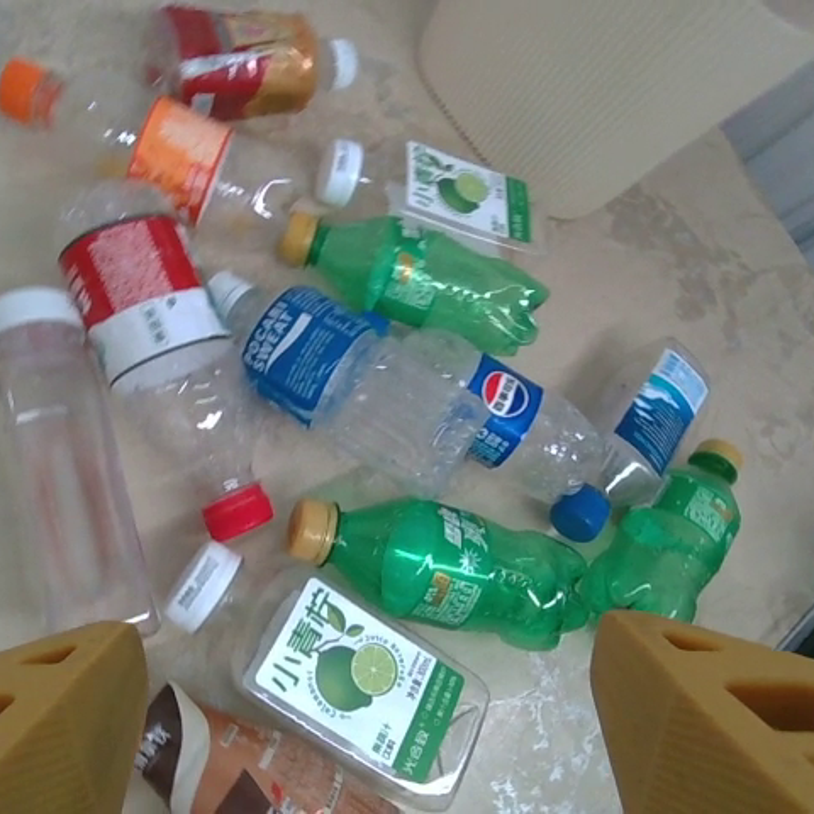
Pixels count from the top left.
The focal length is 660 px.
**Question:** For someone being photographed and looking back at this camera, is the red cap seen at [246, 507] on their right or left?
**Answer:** right

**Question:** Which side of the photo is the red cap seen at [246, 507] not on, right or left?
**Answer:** right

